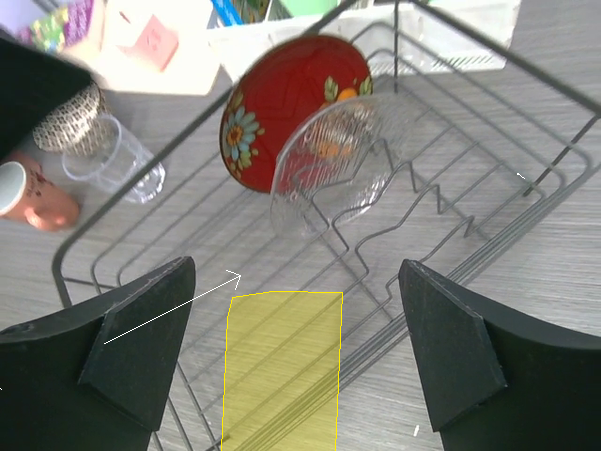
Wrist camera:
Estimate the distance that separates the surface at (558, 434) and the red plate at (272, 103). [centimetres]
The straight-line distance between the surface at (558, 434) and the red plate at (272, 103) is 30.0 centimeters.
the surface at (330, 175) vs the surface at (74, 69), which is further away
Of the pair the surface at (330, 175) and the surface at (74, 69), the one farther out is the surface at (330, 175).
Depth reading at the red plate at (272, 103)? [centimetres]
The distance between the camera and the red plate at (272, 103) comes out to 31.8 centimeters.
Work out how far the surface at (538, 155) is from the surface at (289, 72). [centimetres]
The 3D distance between the surface at (538, 155) and the surface at (289, 72) comes to 24.2 centimeters.
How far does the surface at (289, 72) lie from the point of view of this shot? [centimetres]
The estimated depth of the surface at (289, 72) from the camera is 30.3 centimeters.
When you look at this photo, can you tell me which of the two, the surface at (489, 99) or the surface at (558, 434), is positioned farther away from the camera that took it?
Comparing the surface at (558, 434) and the surface at (489, 99), the more distant object is the surface at (489, 99).
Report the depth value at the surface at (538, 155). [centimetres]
From the viewpoint of this photo, the surface at (538, 155) is 34.1 centimeters away.
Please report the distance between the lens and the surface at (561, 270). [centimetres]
From where the picture was taken, the surface at (561, 270) is about 30.3 centimeters away.
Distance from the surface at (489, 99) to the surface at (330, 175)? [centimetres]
The surface at (330, 175) and the surface at (489, 99) are 20.2 centimeters apart.
